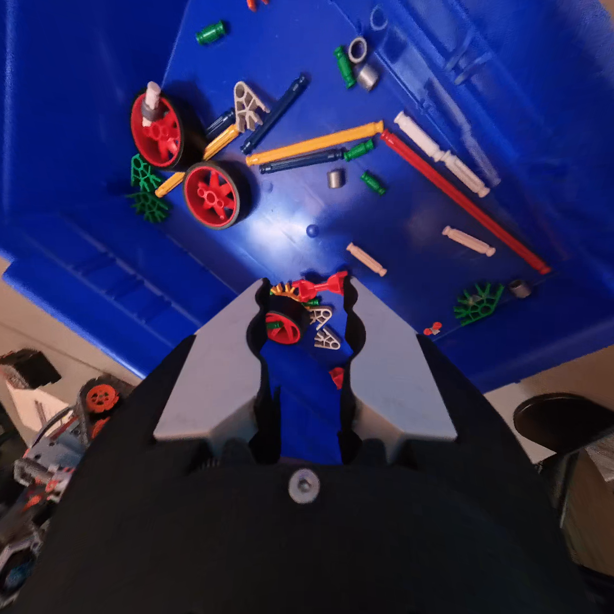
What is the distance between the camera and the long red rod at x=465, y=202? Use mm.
Around 151 millimeters.

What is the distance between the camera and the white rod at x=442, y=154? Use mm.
Around 142 millimeters.

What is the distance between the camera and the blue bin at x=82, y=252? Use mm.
Around 170 millimeters.

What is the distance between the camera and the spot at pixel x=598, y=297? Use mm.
Around 135 millimeters.

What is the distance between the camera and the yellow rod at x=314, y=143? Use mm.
Around 154 millimeters.

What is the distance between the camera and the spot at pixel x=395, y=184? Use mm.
Around 160 millimeters.

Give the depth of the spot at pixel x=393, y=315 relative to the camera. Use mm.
Looks like 102 millimeters.

